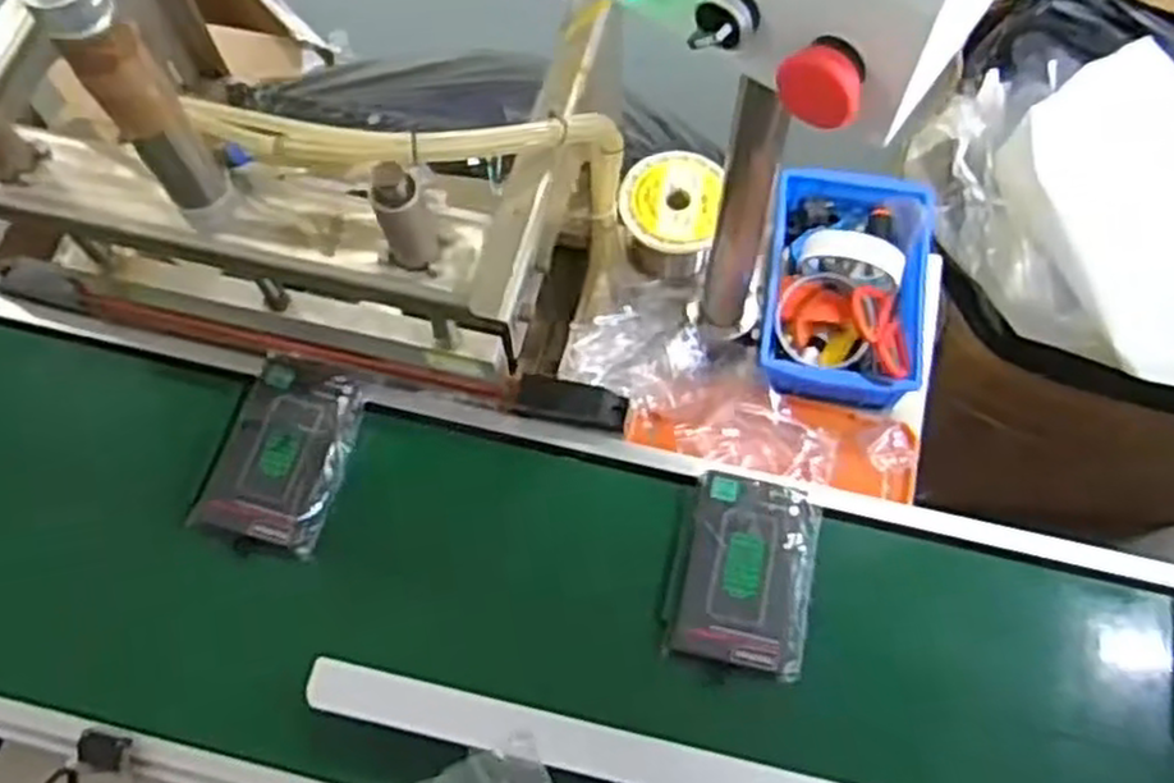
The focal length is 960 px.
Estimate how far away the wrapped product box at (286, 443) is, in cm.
72.9
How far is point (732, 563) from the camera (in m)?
0.688
